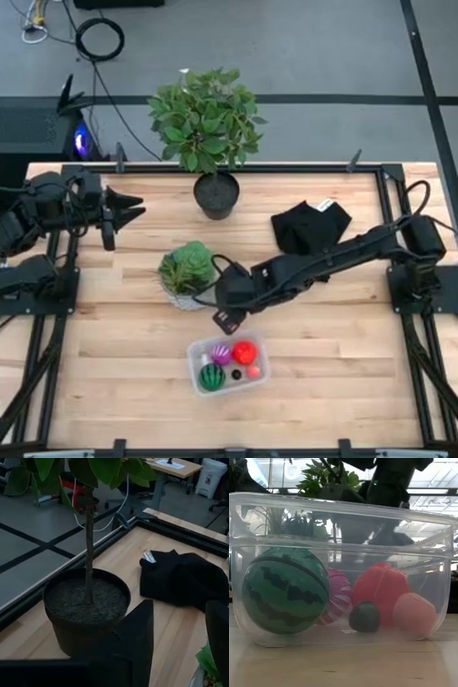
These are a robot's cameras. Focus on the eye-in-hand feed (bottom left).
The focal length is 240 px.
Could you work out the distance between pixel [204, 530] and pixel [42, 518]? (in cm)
About 226.7 centimeters apart.

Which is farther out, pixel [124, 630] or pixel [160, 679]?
Pixel [160, 679] is the farther one.

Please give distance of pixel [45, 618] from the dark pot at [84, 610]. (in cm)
My estimate is 11.7 centimeters.

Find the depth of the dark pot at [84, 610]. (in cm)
34.9 centimeters, roughly.

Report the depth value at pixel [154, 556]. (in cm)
I'd estimate 64.2 centimeters.

